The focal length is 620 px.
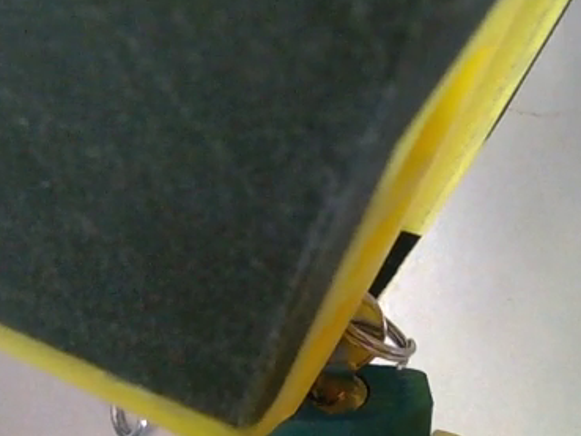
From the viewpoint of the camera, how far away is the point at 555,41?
0.16 metres

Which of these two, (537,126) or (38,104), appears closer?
(38,104)

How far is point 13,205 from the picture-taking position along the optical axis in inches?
1.62

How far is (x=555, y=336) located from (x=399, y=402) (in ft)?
0.29

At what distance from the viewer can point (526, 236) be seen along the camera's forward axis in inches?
6.16

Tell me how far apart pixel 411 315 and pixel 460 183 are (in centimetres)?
4.0

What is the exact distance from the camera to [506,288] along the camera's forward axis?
0.518 ft

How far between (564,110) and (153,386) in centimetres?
14.2

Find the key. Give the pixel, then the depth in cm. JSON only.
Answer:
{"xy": [347, 428], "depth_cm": 7.5}

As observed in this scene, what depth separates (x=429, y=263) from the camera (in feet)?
0.56

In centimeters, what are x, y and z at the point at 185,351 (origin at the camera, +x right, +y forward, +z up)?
(-0.7, 4.0, -0.9)

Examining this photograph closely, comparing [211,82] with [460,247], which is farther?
[460,247]

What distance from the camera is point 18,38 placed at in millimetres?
37

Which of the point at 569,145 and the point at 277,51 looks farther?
the point at 569,145

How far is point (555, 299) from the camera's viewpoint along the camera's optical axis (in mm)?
150

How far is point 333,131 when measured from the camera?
0.091 feet

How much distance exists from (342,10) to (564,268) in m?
0.14

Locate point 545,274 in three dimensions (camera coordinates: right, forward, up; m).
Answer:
(0.065, 0.152, -0.014)
